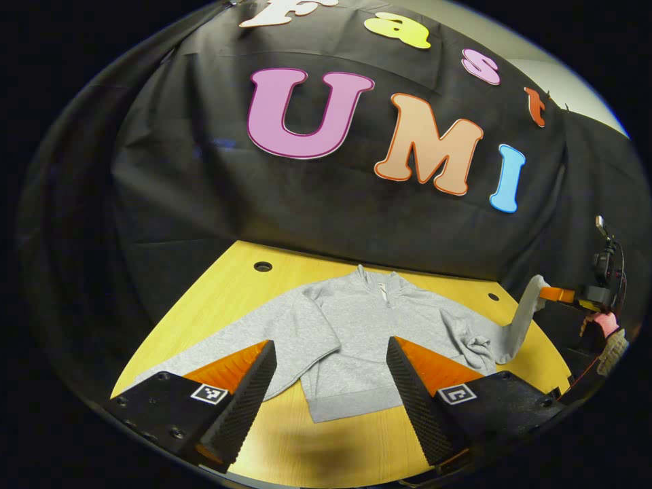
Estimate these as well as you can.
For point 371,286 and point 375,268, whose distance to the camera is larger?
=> point 375,268
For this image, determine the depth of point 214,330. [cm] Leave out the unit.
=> 35.4
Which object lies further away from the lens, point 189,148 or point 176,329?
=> point 189,148
